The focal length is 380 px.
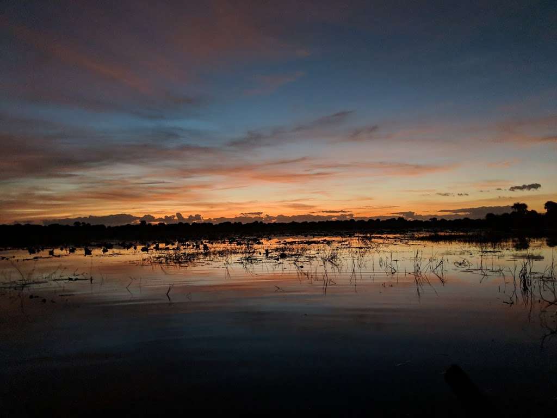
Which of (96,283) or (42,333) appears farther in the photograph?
(96,283)

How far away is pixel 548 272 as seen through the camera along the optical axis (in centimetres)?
1537

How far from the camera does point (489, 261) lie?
19609mm

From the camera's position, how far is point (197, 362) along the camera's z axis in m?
7.05

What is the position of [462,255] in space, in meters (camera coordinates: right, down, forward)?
(10.88, 2.75, 22.66)

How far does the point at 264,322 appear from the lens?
9508mm

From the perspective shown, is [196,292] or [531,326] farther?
[196,292]

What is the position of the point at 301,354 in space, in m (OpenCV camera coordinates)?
(0.43, 2.76, 7.27)

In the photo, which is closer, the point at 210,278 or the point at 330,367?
the point at 330,367

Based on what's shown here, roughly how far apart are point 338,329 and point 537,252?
20046 mm

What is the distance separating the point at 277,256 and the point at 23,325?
51.4ft

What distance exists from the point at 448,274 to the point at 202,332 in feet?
37.7

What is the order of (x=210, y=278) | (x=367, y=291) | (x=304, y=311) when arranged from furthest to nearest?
(x=210, y=278) > (x=367, y=291) > (x=304, y=311)

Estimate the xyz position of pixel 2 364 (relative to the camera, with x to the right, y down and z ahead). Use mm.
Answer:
(-5108, 2889, 7109)

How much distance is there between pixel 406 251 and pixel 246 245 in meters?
13.3

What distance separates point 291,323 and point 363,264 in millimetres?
11231

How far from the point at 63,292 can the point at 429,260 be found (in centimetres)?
1697

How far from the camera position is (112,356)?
745 centimetres

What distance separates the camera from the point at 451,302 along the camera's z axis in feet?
37.0

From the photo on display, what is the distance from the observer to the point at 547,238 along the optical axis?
34688 mm

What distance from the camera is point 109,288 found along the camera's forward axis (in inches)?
570

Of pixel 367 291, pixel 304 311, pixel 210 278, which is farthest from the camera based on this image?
pixel 210 278

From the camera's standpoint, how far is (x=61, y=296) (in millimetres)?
13000
